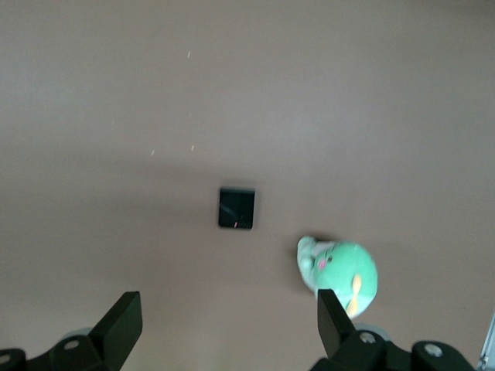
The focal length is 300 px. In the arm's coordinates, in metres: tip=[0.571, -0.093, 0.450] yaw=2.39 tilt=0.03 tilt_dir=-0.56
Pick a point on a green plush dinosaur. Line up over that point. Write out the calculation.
Green plush dinosaur: at (341, 266)
Going straight down, the gripper lands at: (248, 188)
Offset right in the image ≈ 0.147 m
Offset up in the image ≈ -0.103 m
Image right, in the arm's axes = (cos(yaw), sin(yaw)) = (cos(2.39), sin(2.39)) = (-0.731, 0.683)
Image up, in the arm's axes = (-sin(yaw), cos(yaw)) = (-0.683, -0.731)
Move = offset right * image right + offset up * image up = 0.147 * (-0.731, 0.683) + (-0.103) * (-0.683, -0.731) = (-0.037, 0.176) m
New position = tip + move = (0.571, -0.093) + (-0.037, 0.176) = (0.534, 0.083) m
Length of the move = sqrt((-0.037)^2 + 0.176^2) = 0.180 m
Lined up already (within 0.02 m)? 0.180 >= 0.02, so no
